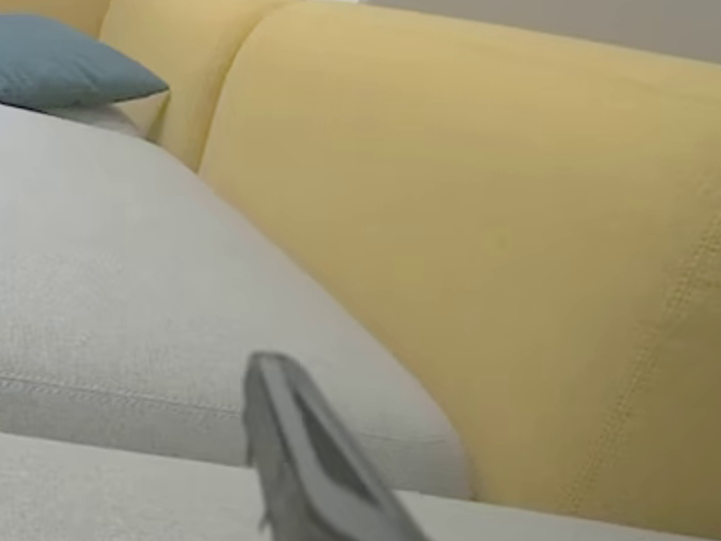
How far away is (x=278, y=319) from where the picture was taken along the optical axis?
2.834 feet

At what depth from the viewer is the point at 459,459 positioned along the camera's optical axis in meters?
0.845

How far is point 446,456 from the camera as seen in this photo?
826 mm

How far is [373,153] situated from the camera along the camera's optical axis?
1.174 m

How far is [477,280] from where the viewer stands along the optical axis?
94.4 centimetres

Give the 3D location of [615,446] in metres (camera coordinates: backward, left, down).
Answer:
(-0.807, -0.192, 0.140)

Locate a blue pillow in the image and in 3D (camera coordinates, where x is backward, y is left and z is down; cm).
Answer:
(12, 58), at (-163.3, 63.8, -40.6)

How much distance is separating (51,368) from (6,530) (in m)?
0.280

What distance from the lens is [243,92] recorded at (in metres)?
1.620

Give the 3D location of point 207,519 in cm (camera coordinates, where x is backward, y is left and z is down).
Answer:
(-45.4, 7.4, 12.5)

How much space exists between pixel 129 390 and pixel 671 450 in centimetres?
42.8

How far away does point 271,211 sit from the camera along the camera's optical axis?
54.55 inches

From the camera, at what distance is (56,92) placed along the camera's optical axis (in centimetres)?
167.3
